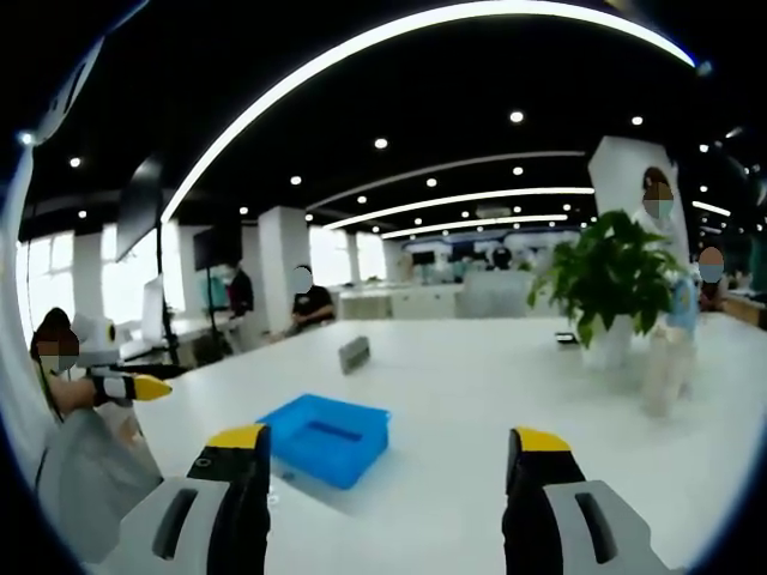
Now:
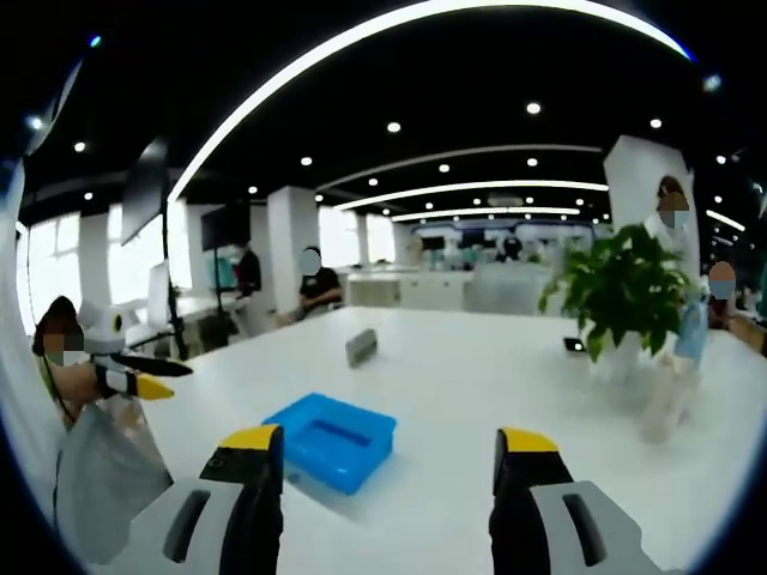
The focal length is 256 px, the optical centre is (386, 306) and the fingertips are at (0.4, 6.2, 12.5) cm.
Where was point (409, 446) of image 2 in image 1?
[406, 441]
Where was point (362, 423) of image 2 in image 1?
[356, 420]
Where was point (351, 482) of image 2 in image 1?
[347, 477]
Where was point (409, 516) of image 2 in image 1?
[409, 509]
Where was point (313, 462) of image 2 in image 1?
[308, 461]
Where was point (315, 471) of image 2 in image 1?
[310, 469]
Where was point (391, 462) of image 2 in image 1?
[387, 457]
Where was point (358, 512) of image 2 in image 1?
[355, 506]
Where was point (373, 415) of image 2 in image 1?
[366, 409]
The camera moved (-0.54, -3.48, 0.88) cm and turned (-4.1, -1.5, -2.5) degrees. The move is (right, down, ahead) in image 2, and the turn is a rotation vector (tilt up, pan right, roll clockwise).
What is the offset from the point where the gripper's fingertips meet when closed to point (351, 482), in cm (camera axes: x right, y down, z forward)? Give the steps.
Match in image 1: (347, 477)
Lens distortion: too large to triangulate
Depth ~ 24.5 cm
Right of the camera ~ -4.1 cm
Down from the camera ~ 20.6 cm
Offset = (right, down, depth) - fingertips = (-4.1, 20.6, 24.5) - (0.4, 6.2, 12.5) = (-4.5, 14.4, 12.0) cm
Between the fingers? no
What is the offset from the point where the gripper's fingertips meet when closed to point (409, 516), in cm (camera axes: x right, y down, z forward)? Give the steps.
Match in image 1: (409, 509)
Lens distortion: too large to triangulate
Depth ~ 21.3 cm
Right of the camera ~ 2.5 cm
Down from the camera ~ 23.6 cm
Offset = (right, down, depth) - fingertips = (2.5, 23.6, 21.3) - (0.4, 6.2, 12.5) = (2.1, 17.4, 8.8) cm
Between the fingers? no
